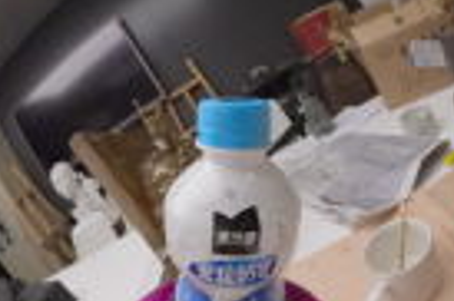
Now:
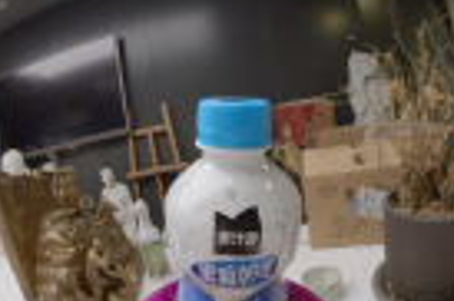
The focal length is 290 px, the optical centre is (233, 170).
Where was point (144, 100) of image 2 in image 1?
[168, 65]
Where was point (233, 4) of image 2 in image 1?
out of view
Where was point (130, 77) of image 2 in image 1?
[146, 50]
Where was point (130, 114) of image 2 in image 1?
[160, 81]
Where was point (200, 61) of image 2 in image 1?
[206, 10]
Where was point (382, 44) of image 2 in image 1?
out of view
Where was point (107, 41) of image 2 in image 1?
[110, 27]
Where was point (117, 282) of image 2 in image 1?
hidden
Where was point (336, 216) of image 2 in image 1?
[400, 74]
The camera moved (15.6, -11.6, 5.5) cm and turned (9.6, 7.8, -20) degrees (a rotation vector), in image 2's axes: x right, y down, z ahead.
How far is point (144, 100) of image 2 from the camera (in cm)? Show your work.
Same point in image 1: (168, 65)
Lens distortion: too large to triangulate
Depth ≈ 233.2 cm
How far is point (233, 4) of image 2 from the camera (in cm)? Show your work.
Same point in image 1: out of view, so can't triangulate
Depth ≈ 228.4 cm
